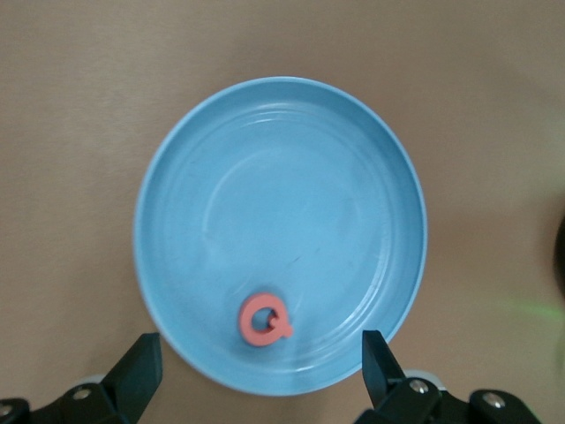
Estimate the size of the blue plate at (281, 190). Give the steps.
Physical span ≈ 19.3 cm
Opposite edges: (280, 77), (280, 395)
Span in pixels = 395 - 77 = 318 px
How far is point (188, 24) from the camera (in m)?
0.218
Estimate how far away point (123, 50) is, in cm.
20.4
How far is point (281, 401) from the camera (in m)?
0.234
